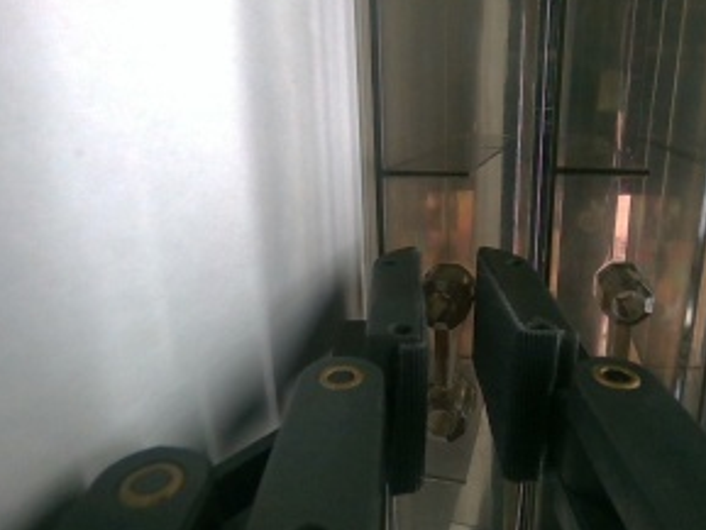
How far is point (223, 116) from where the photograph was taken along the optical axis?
66 mm

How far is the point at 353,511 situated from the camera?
0.149 feet

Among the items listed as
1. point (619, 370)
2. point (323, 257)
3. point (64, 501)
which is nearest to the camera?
point (64, 501)

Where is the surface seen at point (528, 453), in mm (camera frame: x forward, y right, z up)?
(75, 25, -27)

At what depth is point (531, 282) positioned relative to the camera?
0.08 m

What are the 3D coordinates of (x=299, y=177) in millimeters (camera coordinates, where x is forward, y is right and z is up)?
(88, -9, 14)

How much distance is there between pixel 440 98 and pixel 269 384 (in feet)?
0.20

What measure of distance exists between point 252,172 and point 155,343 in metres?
0.03

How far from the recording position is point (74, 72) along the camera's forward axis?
0.04 metres

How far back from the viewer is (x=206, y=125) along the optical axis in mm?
63

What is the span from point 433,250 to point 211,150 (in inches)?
2.22

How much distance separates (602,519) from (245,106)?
0.218 ft

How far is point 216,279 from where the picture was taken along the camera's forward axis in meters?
0.07

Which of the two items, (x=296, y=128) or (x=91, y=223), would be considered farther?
(x=296, y=128)

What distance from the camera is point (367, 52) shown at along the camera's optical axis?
0.09 m

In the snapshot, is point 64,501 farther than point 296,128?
No

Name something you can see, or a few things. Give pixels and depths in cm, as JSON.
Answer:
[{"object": "drawer knob", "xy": [448, 294], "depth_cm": 9.3}]

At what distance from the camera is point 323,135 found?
8.3 cm
